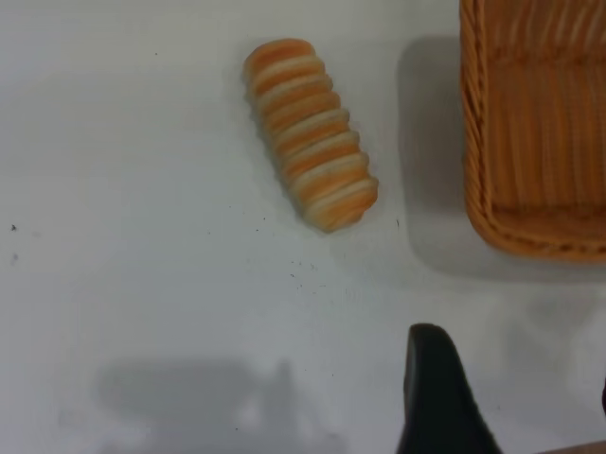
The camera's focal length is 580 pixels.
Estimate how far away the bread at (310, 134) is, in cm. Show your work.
Actual size ≈ 14.6 cm
Edge pixels: (270, 42), (350, 224)
Apparent size = √((350 − 270)² + (224 − 42)²) = 199 px
Distance = focal length × actual size ÷ apparent size = 580 × 14.6 ÷ 199 = 42.6 cm
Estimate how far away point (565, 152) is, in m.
0.472
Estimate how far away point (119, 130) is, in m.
0.425
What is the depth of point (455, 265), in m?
0.447
